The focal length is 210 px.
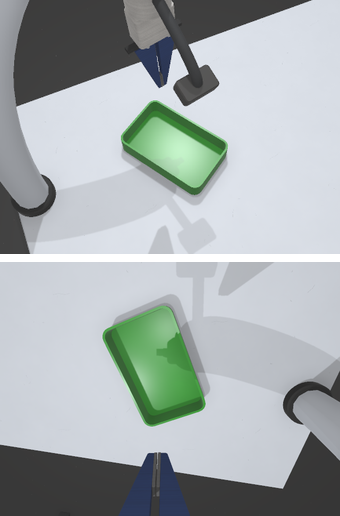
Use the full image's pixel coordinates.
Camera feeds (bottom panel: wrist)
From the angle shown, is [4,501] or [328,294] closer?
[328,294]

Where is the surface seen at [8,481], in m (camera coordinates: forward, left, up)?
(1.410, 1.079, -0.618)

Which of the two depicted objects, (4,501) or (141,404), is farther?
(4,501)

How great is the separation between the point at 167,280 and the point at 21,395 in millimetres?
386

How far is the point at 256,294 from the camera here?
0.369 meters

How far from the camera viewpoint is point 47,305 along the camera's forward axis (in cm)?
38.9

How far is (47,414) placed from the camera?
1.554 feet

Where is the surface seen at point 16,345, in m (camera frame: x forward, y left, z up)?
(0.419, 0.303, 0.086)

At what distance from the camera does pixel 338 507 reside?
1.390 m

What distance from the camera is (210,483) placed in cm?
135.5

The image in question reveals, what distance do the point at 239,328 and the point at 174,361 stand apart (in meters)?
0.135

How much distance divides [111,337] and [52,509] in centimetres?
161.9

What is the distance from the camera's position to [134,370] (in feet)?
1.396

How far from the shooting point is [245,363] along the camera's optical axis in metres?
0.415

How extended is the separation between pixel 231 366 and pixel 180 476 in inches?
43.33

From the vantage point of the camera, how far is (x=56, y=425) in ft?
1.584

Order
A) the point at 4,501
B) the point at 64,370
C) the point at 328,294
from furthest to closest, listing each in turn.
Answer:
the point at 4,501
the point at 64,370
the point at 328,294
